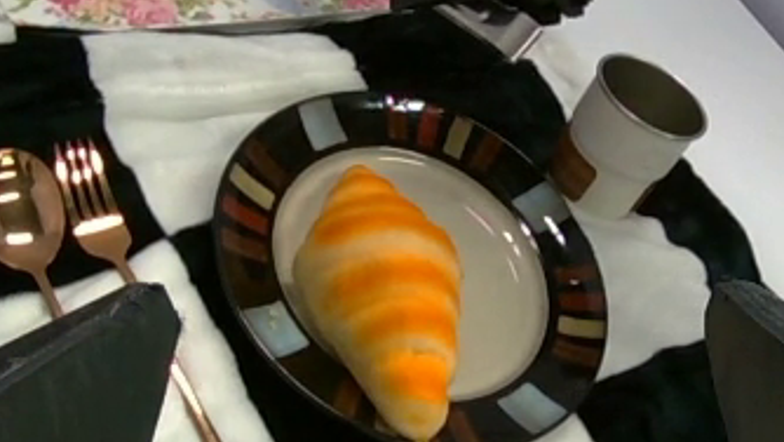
(1) Is the orange-golden croissant narrow enough for a 10 centimetres grip? Return a boolean.
Solution: true
(2) relative to the small cup, is the dark-rimmed plate @ (529, 276) down or up in the photo
Solution: down
(3) Toward the small cup in the image: is the orange-golden croissant moved up or down?
Solution: up
(4) Is the small cup slimmer than 4.9 centimetres? Return a boolean.
Solution: false
(5) From the viewpoint of the camera, is the orange-golden croissant to the right or left of the small cup?
Solution: left
